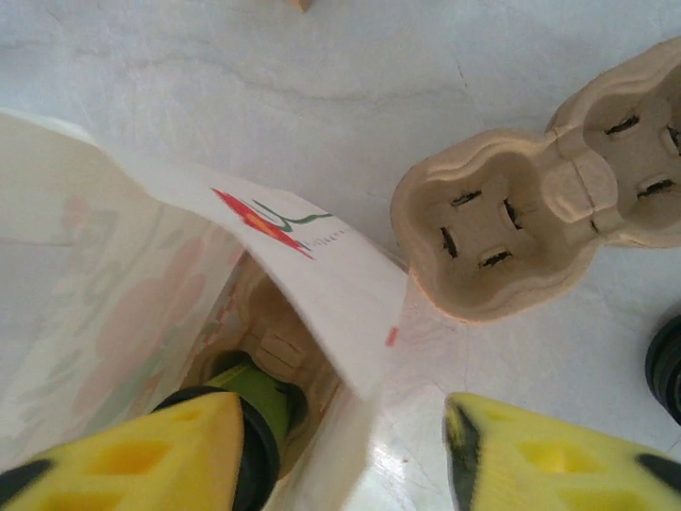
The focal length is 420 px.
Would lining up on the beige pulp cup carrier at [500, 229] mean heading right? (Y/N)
Y
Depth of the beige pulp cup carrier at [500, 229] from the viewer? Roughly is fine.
0.28 meters
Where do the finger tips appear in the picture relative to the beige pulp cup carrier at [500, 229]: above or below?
below
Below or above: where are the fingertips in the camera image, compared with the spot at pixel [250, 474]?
above
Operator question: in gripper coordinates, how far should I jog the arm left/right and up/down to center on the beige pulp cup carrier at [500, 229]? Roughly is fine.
right: 0.11 meters, down: 0.04 meters
